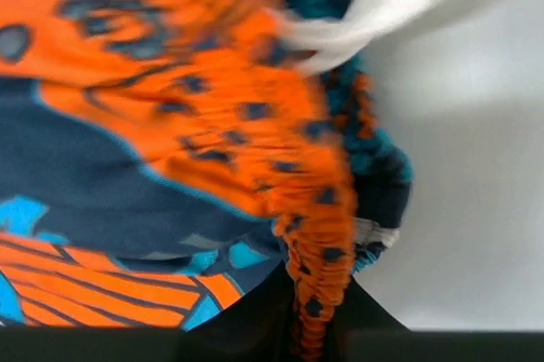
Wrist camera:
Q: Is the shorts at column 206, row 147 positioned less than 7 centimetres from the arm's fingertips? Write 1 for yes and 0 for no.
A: 1
